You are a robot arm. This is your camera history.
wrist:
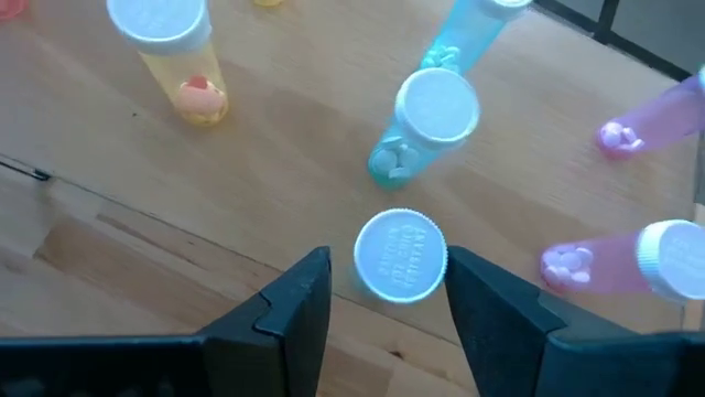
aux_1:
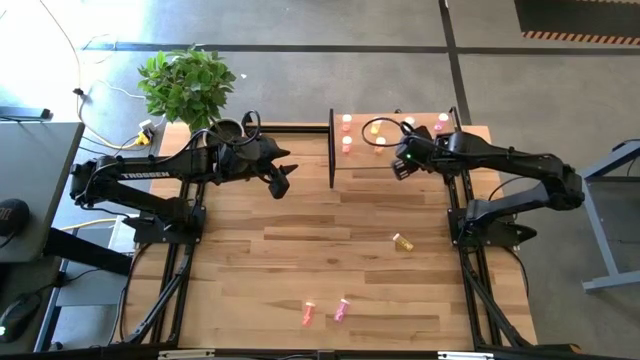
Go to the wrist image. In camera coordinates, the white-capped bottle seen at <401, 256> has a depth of 9.6 cm.
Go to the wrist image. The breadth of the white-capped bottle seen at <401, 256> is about 2.5 cm.
